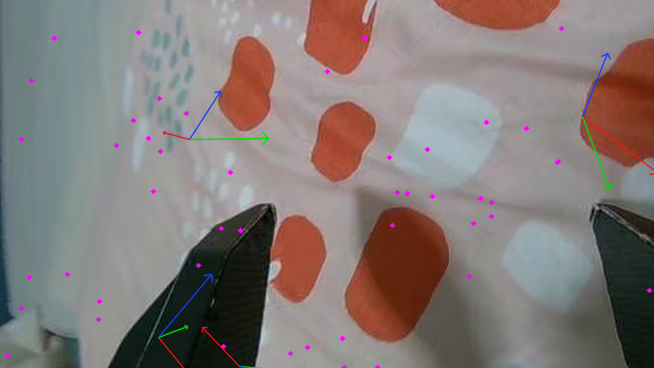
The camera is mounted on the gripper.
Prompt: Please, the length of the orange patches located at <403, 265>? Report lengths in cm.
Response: Roughly 3.6 cm.

